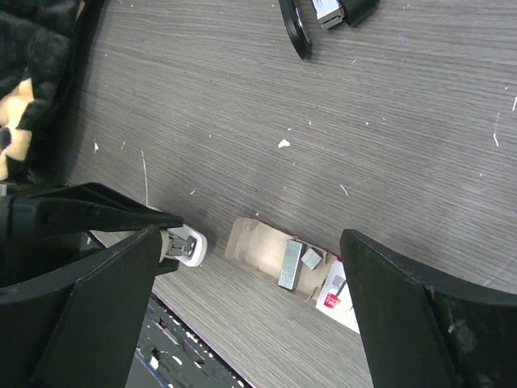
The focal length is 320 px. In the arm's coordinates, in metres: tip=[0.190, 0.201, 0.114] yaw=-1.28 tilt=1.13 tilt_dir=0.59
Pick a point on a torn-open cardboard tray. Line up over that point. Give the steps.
Torn-open cardboard tray: pixel (257, 246)
Spot straight below the gripper: (327, 241)
Error right in the picture: about -0.061 m
Error up in the picture: about -0.003 m
Picture right, in the arm's axes = (cos(yaw), sin(yaw)) = (cos(-1.28), sin(-1.28)) = (0.287, -0.958)
Picture up, in the arm's axes = (-sin(yaw), cos(yaw)) = (0.958, 0.287)
Move = error right * picture right + error up * picture up = -0.061 * (0.287, -0.958) + (-0.003) * (0.958, 0.287) = (-0.020, 0.058) m
Target = tip + move = (0.190, 0.201) + (-0.020, 0.058) = (0.170, 0.259) m
Length of the move = sqrt((-0.020)^2 + 0.058^2) = 0.061 m
Lined up before moving (within 0.02 m)? 0.061 >= 0.02, so no
